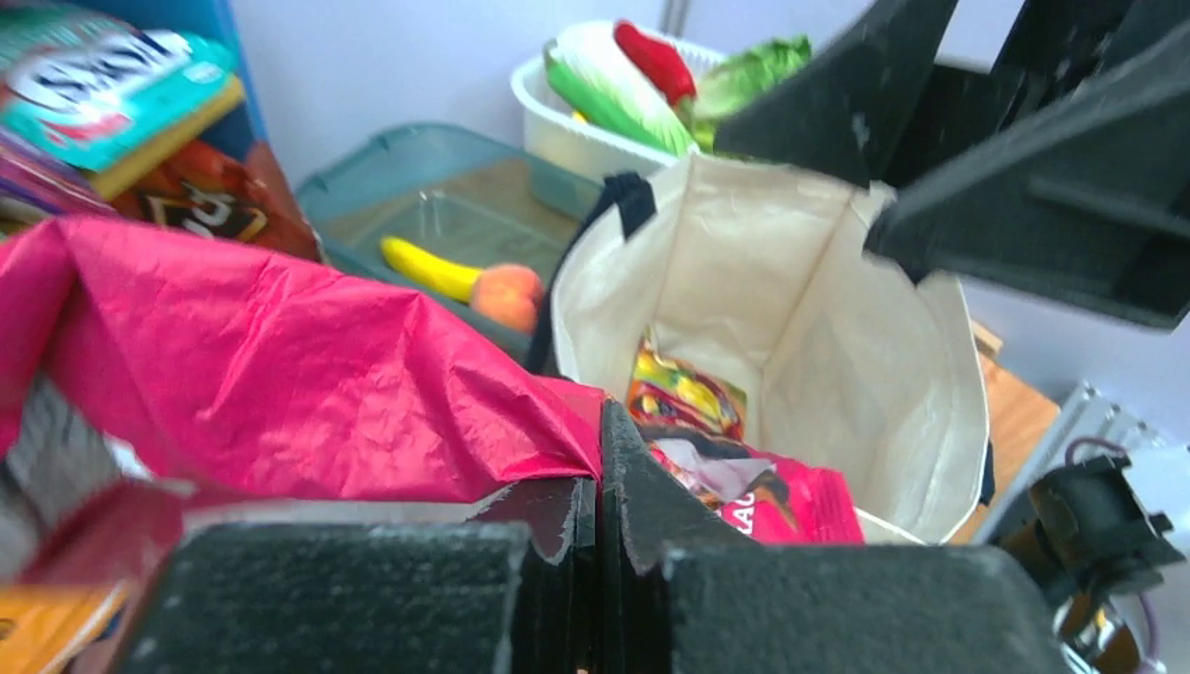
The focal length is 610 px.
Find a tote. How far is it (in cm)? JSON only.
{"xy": [794, 316], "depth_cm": 57.5}
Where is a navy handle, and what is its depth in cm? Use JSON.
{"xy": [626, 193], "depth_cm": 42.5}
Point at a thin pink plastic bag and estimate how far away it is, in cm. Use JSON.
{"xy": [286, 379], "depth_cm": 10.6}
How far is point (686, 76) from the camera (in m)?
0.727
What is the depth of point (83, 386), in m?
0.111
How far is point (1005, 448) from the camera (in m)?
0.629
